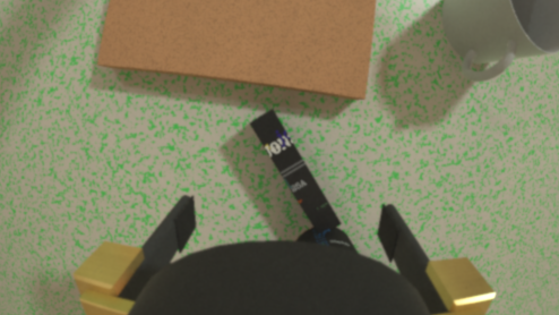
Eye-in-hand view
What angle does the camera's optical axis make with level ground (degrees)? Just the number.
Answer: 80
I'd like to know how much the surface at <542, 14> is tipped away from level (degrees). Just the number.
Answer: 90
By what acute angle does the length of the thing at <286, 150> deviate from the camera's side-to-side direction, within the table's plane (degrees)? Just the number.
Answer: 59
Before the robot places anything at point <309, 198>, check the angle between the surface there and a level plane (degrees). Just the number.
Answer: 0
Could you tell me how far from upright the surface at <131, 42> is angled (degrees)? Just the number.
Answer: 90
